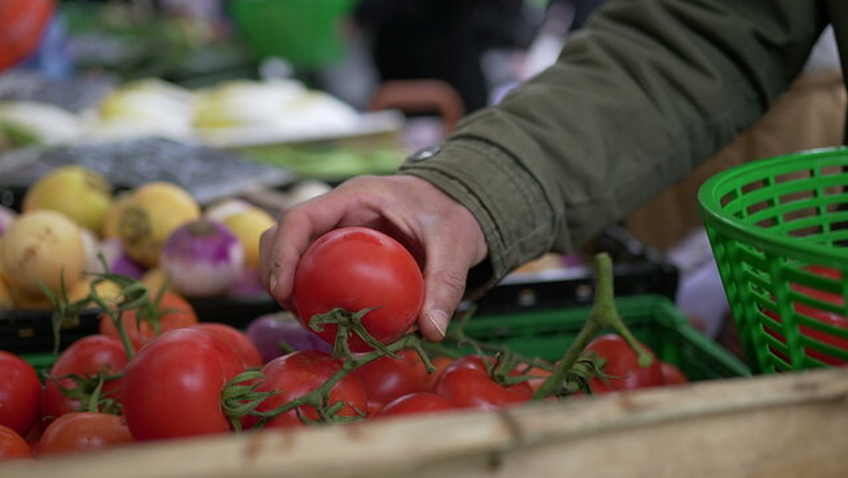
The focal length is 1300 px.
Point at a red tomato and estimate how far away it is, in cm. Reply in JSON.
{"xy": [360, 283], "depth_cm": 75.9}
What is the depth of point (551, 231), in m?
0.935
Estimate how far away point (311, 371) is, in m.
0.769
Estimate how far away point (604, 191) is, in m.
0.951
